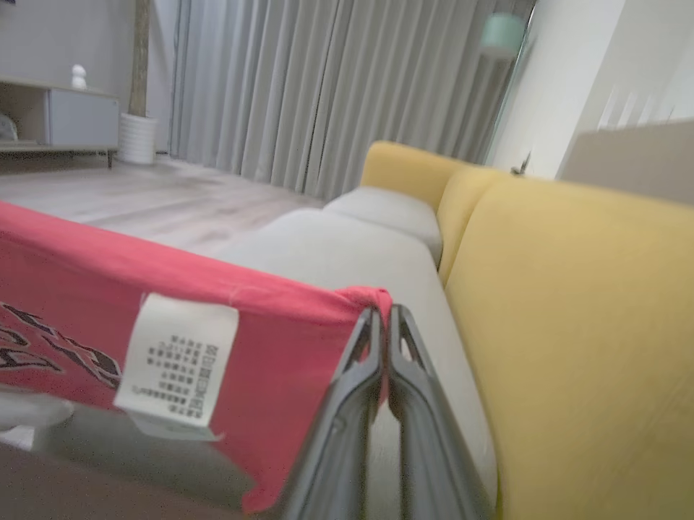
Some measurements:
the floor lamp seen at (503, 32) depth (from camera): 241.6 cm
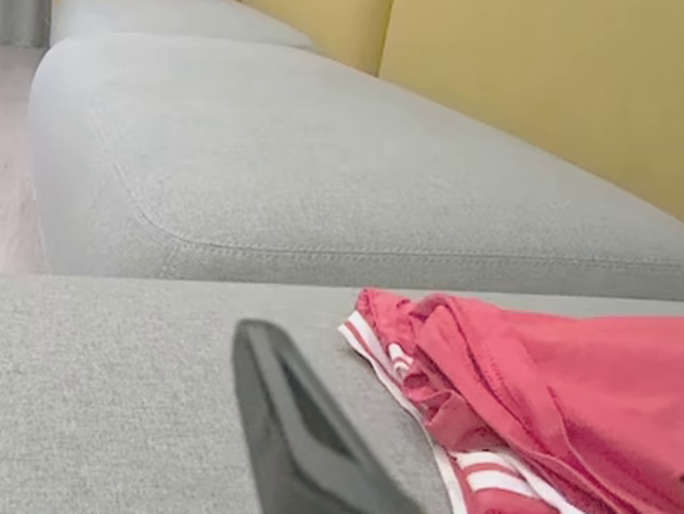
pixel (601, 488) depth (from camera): 30.6 cm
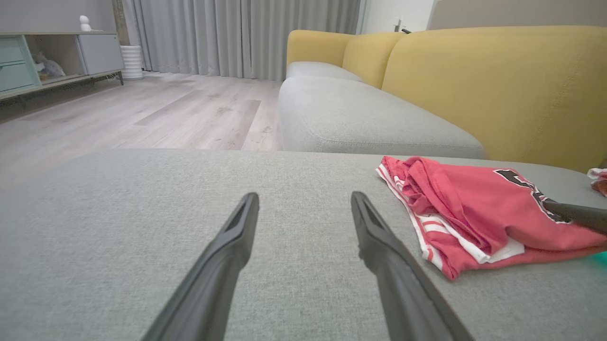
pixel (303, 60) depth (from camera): 255.7 cm
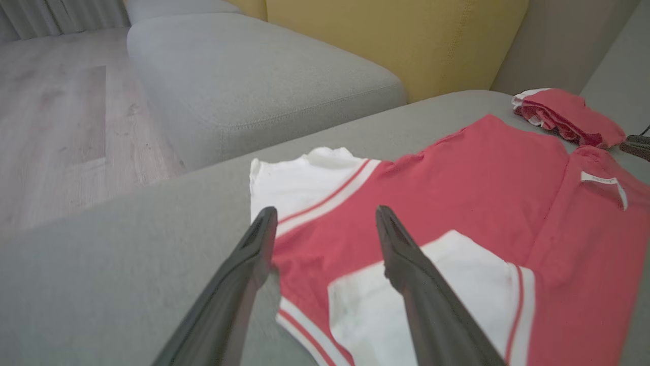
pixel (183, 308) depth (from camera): 16.3 cm
